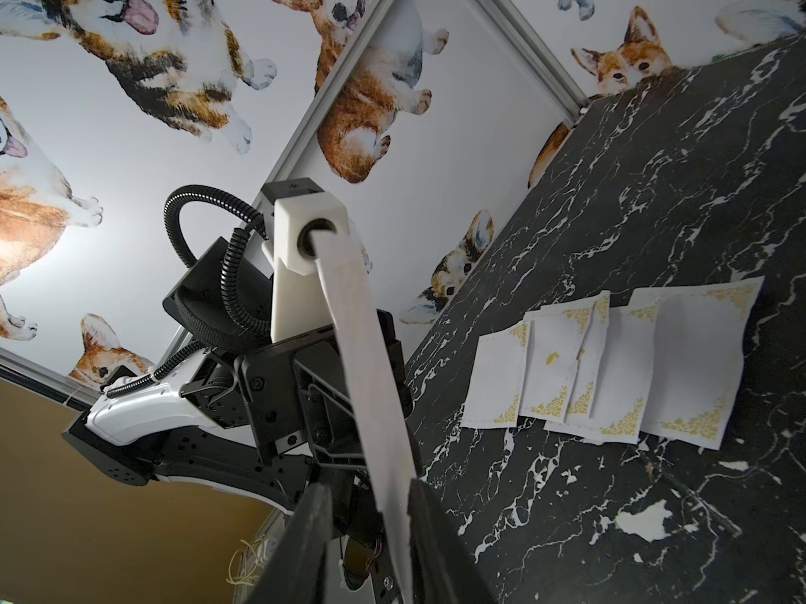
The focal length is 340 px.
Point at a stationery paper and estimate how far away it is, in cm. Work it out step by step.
Position in the image: (702, 321)
Edge pixels: (663, 436), (697, 286)
Span in the image = sqrt((697 - 663)**2 + (436 - 286)**2) = 154 px
Physical span ~ 14.1 cm
Depth = focal length * physical span / span in the image = 340 * 14.1 / 154 = 31.1 cm
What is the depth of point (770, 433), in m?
0.238
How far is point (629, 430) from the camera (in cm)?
29.4
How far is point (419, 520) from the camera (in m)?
0.071
